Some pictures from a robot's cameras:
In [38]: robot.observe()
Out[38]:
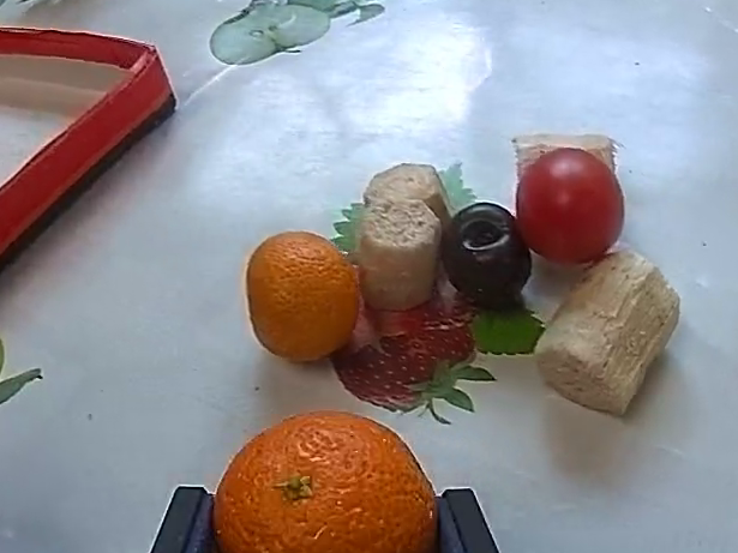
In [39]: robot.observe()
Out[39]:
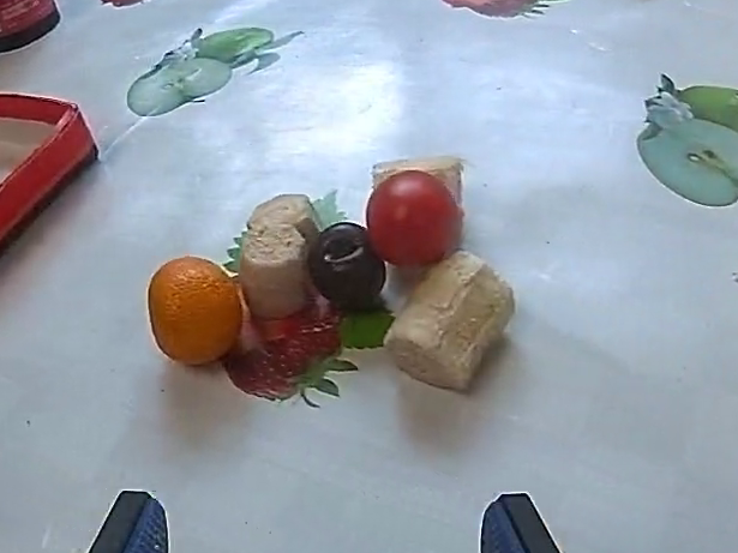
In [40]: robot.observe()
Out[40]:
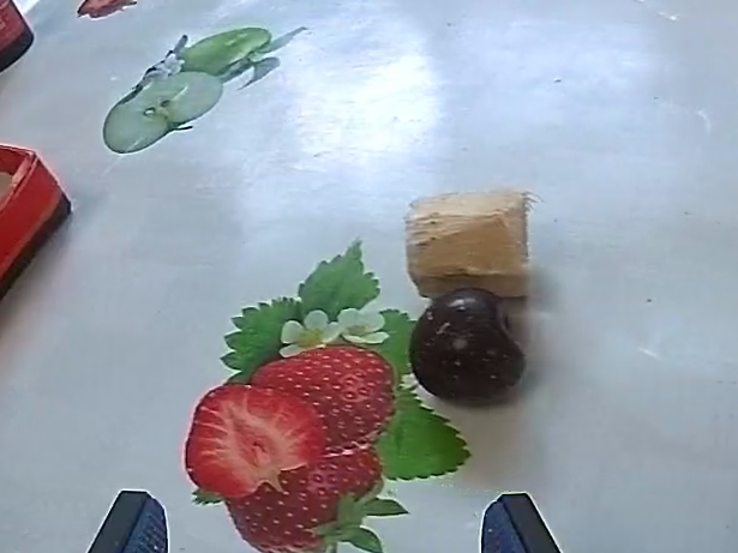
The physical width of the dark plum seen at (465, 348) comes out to 0.027m.
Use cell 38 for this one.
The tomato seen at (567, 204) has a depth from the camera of 0.177m.
